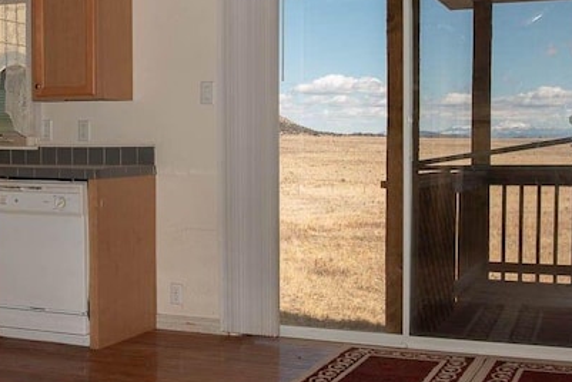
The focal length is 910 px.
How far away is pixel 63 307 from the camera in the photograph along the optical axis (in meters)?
4.61

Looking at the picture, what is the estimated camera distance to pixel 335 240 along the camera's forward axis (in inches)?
190

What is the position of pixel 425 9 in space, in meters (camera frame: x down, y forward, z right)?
(-0.90, 4.55, 0.69)

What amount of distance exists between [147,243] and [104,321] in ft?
1.86

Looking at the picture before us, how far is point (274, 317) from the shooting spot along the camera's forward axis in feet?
15.9

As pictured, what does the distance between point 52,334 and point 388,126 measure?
2.04 metres

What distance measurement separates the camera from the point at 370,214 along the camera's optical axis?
4.73 metres

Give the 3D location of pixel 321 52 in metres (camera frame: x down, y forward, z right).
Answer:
(-0.73, 4.79, 0.19)

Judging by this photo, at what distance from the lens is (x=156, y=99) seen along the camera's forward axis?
507 cm

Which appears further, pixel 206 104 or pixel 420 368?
pixel 206 104

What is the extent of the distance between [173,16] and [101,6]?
40cm

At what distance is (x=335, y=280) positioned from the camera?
484cm

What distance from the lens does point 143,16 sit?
507cm

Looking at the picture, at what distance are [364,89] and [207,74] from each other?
87 cm

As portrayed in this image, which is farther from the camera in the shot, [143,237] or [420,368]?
[143,237]

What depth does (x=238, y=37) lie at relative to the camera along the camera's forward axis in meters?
4.81

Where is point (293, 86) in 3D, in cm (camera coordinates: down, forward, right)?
(-56, 485, 4)

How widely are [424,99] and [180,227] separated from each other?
152 centimetres

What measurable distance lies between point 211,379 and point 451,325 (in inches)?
51.4

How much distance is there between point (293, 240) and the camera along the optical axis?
193 inches
